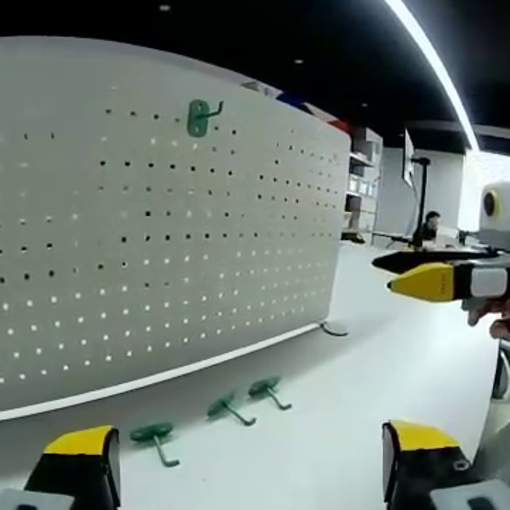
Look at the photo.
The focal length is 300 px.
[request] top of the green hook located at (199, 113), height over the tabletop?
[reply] ~13.1 inches
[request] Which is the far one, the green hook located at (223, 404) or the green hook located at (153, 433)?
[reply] the green hook located at (223, 404)
